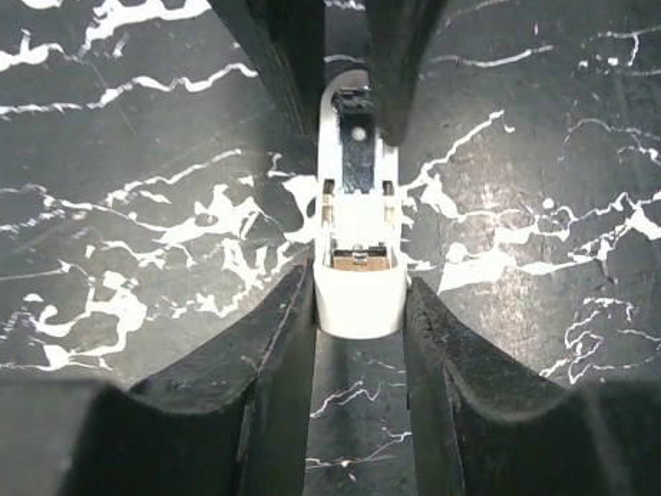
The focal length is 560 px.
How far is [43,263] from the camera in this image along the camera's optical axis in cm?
22.5

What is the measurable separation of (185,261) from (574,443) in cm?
20.1

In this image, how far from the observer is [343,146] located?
0.18 m

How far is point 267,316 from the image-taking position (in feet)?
0.37

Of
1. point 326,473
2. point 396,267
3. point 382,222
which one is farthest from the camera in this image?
point 326,473

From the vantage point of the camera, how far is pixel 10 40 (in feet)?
0.80

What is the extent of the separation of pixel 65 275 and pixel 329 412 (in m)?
0.11

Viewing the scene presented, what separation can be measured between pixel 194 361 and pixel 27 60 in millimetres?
209

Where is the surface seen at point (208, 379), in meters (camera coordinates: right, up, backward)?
(-0.017, -0.018, -0.082)

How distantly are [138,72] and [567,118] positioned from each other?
7.18 inches

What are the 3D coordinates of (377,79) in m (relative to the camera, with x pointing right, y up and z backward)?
(0.013, 0.048, -0.157)

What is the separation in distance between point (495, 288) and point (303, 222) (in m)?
0.08

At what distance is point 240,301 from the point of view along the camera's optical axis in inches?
8.65

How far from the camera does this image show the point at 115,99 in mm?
237

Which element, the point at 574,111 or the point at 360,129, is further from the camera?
the point at 574,111

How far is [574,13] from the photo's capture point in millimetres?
238

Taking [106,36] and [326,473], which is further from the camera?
[106,36]

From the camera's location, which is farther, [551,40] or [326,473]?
[551,40]

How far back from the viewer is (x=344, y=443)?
0.21 metres

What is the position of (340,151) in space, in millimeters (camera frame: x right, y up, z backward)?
(3, 32, -184)

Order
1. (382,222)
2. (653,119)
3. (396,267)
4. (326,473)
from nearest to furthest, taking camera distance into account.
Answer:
(396,267) → (382,222) → (326,473) → (653,119)

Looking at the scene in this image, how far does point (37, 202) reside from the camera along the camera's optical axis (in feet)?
0.75

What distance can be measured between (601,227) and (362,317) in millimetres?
140
